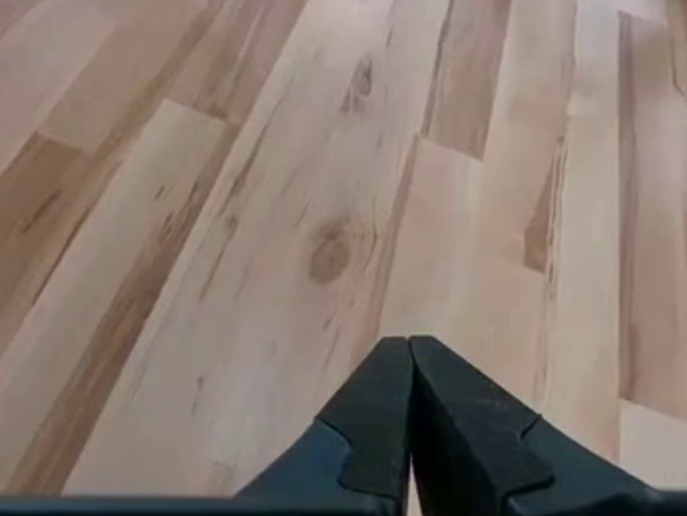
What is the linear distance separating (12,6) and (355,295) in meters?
0.24

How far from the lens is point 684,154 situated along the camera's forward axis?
425mm

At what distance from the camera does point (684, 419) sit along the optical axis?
31.3 cm

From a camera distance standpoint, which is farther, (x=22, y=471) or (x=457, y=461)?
(x=22, y=471)

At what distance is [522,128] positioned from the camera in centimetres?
39.8

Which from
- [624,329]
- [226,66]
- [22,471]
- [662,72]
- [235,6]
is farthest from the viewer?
[662,72]

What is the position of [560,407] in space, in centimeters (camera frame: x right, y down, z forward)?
(10.2, 7.0, 29.9)

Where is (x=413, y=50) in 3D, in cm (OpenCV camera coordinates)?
(4.5, -13.2, 41.1)

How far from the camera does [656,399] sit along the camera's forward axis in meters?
0.32

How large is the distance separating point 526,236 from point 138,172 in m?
0.20

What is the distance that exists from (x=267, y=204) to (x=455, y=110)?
141 mm

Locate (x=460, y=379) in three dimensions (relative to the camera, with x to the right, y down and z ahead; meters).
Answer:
(0.016, 0.016, 0.086)

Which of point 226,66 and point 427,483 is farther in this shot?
point 226,66

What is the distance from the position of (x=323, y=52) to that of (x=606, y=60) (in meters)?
0.21

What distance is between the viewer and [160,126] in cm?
32.8

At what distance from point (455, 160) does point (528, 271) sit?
0.255 ft

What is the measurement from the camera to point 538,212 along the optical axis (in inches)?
14.31

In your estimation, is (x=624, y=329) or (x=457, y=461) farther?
(x=624, y=329)

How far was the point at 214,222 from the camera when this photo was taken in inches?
12.04

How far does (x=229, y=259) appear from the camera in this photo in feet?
0.98

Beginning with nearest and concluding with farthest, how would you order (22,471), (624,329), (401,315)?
(22,471) → (401,315) → (624,329)

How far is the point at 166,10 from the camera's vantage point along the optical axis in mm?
373

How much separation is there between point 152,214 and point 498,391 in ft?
0.81
